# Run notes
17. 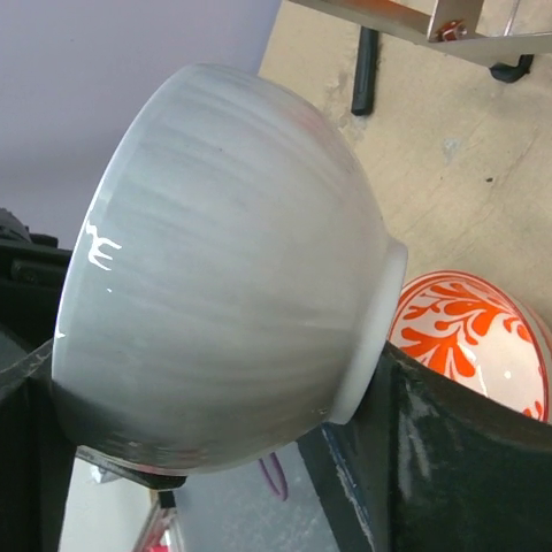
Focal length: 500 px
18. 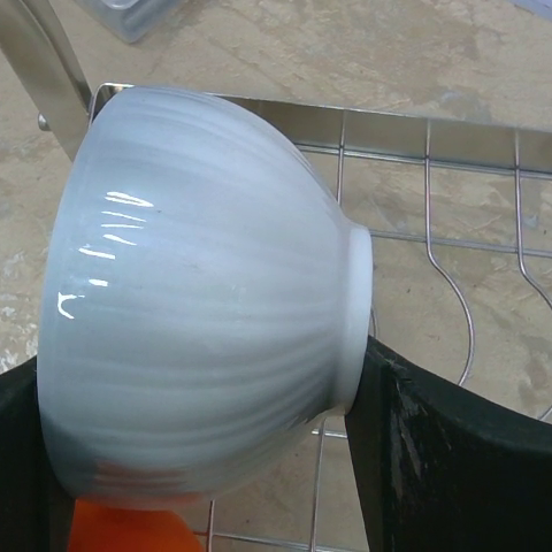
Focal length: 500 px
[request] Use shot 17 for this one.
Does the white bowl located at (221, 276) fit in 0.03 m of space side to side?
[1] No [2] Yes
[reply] 1
